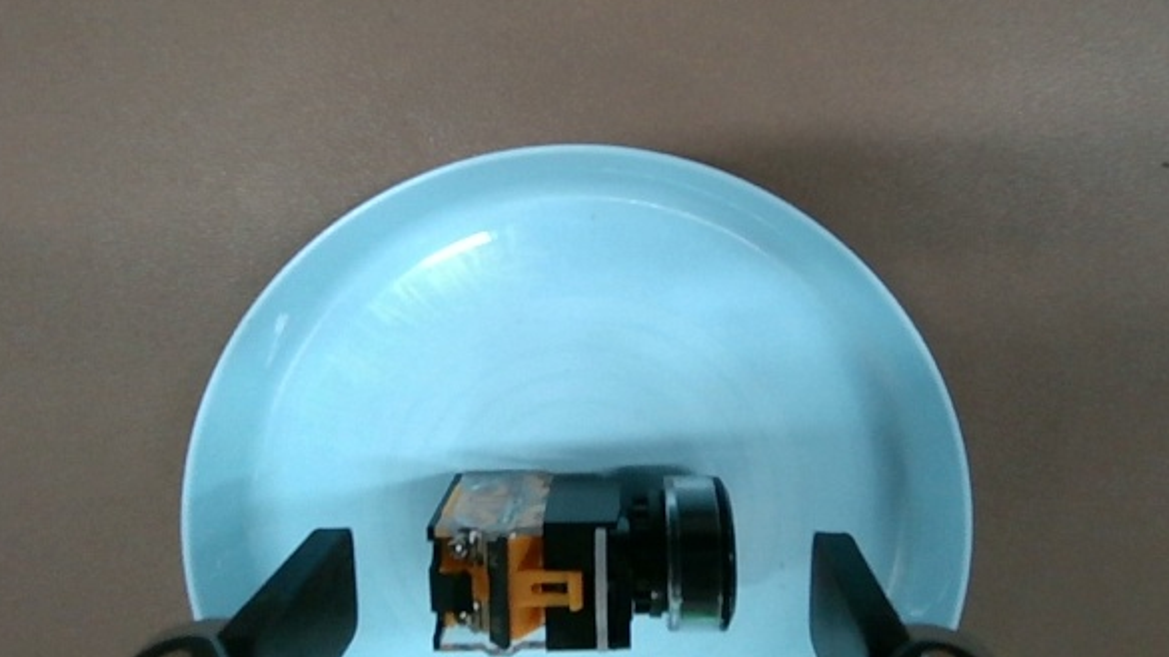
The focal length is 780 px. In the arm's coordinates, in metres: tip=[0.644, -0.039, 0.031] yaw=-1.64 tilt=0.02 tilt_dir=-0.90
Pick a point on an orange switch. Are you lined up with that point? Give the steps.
Orange switch: pixel (580, 564)
Spot straight below the gripper: (583, 574)
Gap right in the picture ≈ 0.000 m
Gap up in the picture ≈ 0.002 m
Picture right, in the arm's axes = (cos(yaw), sin(yaw)) = (cos(-1.64), sin(-1.64)) = (-0.069, -0.998)
Picture up, in the arm's axes = (-sin(yaw), cos(yaw)) = (0.998, -0.069)
Move = gap right × picture right + gap up × picture up = 0.000 × (-0.069, -0.998) + 0.002 × (0.998, -0.069) = (0.002, 0.000) m
Target = tip + move = (0.644, -0.039) + (0.002, 0.000) = (0.646, -0.039) m
Length of the move = √(0.002² + 0.000²) = 0.002 m
Lined up (within 0.02 m)? 0.002 < 0.02, so yes
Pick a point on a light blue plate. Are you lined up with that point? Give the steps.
Light blue plate: pixel (566, 276)
Spot straight below the gripper: (583, 574)
Gap right in the picture ≈ -0.003 m
Gap up in the picture ≈ 0.062 m
Picture right, in the arm's axes = (cos(yaw), sin(yaw)) = (cos(-1.64), sin(-1.64)) = (-0.069, -0.998)
Picture up, in the arm's axes = (-sin(yaw), cos(yaw)) = (0.998, -0.069)
Move = gap right × picture right + gap up × picture up = -0.003 × (-0.069, -0.998) + 0.062 × (0.998, -0.069) = (0.062, -0.001) m
Target = tip + move = (0.644, -0.039) + (0.062, -0.001) = (0.706, -0.040) m
Length of the move = √(0.062² + (-0.001)²) = 0.062 m
Lined up (within 0.02 m)? 0.062 ≥ 0.02, so no
